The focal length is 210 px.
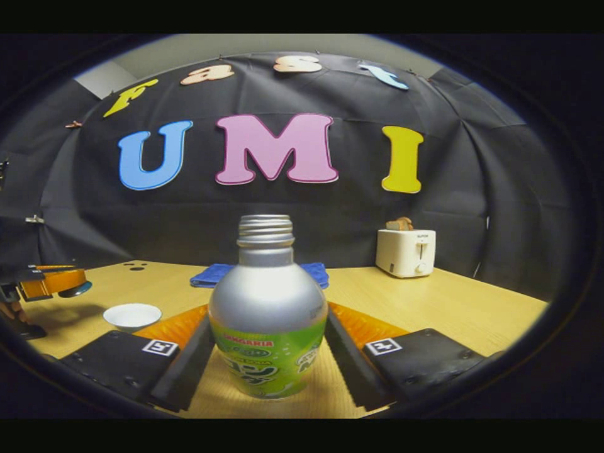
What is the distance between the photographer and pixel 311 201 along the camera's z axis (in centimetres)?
57.6

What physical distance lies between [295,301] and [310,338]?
0.091 ft

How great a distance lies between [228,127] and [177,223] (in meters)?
0.38

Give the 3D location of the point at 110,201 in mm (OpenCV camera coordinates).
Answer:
(-630, -107, 431)

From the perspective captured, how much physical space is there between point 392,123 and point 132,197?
91.8 cm

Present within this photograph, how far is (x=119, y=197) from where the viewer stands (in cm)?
45.4

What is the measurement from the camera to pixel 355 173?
0.56m

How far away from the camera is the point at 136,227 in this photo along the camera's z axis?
1.664ft

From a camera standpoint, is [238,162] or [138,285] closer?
[138,285]

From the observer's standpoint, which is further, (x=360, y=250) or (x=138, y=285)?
(x=360, y=250)

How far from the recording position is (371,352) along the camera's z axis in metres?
0.07

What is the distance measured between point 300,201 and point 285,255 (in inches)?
19.05

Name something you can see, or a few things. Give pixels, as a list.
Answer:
- teacup [132,316]
- lid [75,289]

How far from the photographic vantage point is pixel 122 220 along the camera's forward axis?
47.0cm

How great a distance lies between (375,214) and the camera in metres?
0.60

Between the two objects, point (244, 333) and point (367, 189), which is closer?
point (244, 333)

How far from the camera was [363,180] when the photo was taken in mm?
571

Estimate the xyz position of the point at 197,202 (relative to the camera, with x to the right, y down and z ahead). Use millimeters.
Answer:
(-313, -86, 540)
